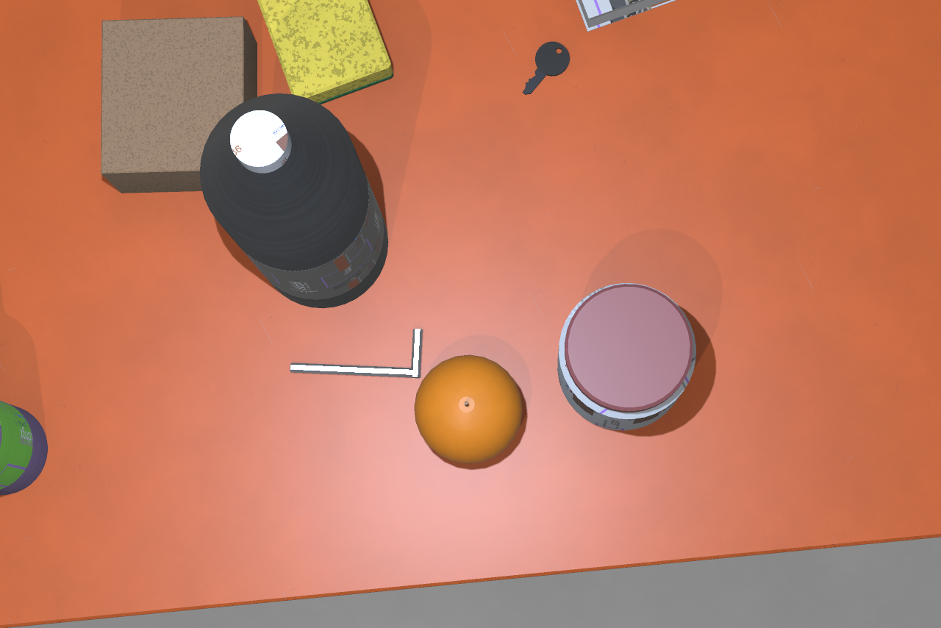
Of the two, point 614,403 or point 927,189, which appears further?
point 927,189

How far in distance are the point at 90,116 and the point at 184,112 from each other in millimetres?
101

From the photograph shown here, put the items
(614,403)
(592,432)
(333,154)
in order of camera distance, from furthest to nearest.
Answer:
(592,432) > (614,403) > (333,154)

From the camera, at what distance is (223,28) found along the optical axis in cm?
128.9

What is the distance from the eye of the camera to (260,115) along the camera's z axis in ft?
3.37

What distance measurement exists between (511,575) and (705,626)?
77.1 cm

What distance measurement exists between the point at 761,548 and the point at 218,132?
0.46m

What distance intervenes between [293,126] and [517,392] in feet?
0.95

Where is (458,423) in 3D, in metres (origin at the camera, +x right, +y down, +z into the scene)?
(-0.008, 0.069, 1.251)

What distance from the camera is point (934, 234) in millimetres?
1321

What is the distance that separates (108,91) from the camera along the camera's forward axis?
1.28 metres

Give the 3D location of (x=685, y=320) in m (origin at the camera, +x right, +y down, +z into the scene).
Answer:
(0.131, 0.004, 1.207)

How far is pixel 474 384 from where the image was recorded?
1.25 meters

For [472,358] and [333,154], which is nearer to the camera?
[333,154]

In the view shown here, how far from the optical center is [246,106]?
3.599ft

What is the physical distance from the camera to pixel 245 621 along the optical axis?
2.04 meters

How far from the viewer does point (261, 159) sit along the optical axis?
1.02 meters

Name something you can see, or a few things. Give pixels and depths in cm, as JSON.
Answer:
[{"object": "hex key", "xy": [369, 369], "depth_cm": 131.5}, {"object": "bottle", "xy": [295, 198], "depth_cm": 106.7}]
